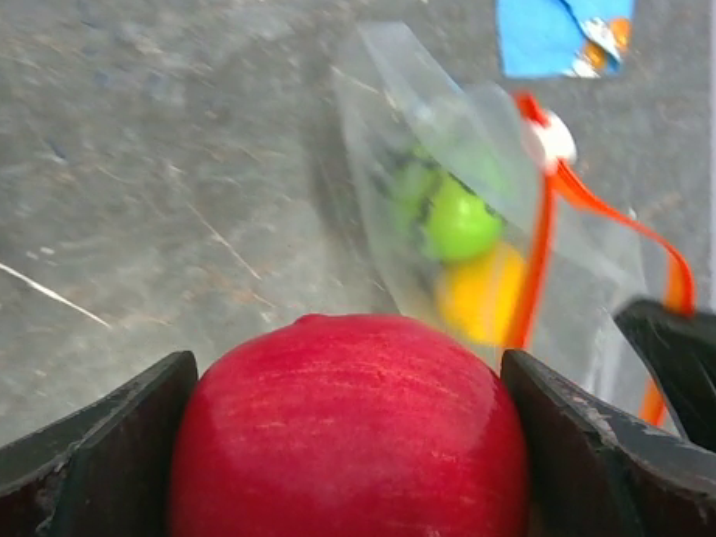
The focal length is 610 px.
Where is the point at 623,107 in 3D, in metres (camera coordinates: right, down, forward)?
(0.261, -0.158, 0.597)

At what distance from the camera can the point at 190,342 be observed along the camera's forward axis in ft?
1.111

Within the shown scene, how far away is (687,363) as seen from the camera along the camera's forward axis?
0.815 feet

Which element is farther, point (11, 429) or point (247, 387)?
point (11, 429)

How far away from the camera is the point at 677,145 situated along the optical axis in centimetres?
66.8

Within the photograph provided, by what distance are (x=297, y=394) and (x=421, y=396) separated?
21 millimetres

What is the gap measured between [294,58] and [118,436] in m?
0.315

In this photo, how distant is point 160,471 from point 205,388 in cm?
1.9

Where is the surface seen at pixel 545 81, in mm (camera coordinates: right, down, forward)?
(161, -160, 521)

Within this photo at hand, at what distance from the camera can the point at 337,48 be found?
39.0 centimetres

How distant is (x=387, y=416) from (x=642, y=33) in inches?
25.17

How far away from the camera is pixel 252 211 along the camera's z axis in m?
0.358

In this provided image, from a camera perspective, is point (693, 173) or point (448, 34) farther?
point (693, 173)

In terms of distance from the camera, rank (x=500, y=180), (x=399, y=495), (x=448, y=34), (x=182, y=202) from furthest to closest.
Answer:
(x=448, y=34), (x=500, y=180), (x=182, y=202), (x=399, y=495)

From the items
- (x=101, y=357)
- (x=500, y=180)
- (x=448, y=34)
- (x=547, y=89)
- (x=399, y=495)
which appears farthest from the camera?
(x=547, y=89)

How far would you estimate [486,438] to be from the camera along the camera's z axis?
0.105 metres

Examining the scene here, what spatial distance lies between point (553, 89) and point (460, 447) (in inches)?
19.30

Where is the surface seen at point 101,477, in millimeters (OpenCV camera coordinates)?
(-39, 32, 90)

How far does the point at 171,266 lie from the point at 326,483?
25.9 cm

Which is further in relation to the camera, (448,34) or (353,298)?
(448,34)

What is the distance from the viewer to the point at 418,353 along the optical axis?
0.113 metres

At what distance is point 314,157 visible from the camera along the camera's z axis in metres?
0.383

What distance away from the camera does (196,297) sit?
339mm
